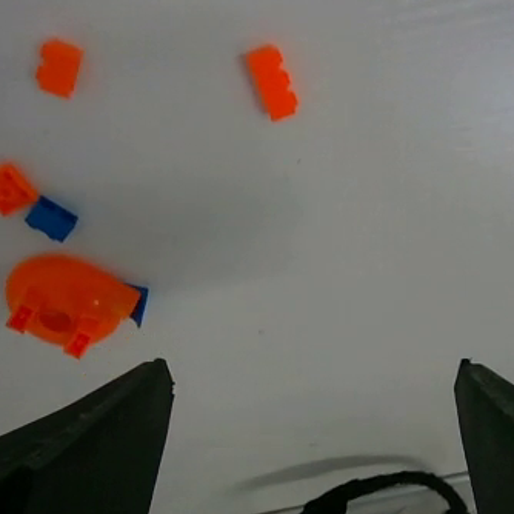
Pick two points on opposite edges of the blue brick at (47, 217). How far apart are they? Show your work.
True size: about 1.6 cm
Endpoints: (32, 208), (71, 231)
Apparent size = sqrt((71 - 32)^2 + (231 - 208)^2) = 45 px
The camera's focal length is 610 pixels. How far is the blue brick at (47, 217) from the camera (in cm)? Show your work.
Depth = focal length * true size / apparent size = 610 * 1.6 / 45 = 21.7 cm
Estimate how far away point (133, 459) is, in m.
0.123
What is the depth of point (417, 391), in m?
0.321
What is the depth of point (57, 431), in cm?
9.7
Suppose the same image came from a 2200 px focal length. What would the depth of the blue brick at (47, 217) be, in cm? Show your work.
Depth = focal length * true size / apparent size = 2200 * 1.6 / 45 = 78.2 cm
